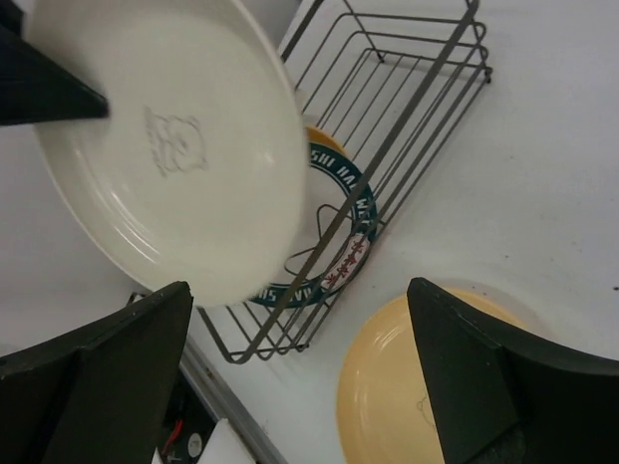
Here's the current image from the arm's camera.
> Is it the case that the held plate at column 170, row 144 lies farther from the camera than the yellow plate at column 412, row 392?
No.
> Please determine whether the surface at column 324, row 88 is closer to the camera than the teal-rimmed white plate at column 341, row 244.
No.
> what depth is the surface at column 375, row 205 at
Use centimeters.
It's 42.1 cm away.
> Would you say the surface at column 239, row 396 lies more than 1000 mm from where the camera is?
No.
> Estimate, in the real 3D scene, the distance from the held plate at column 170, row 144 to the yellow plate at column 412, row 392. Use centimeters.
Looks like 29.1 cm.
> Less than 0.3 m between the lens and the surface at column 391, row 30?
No.
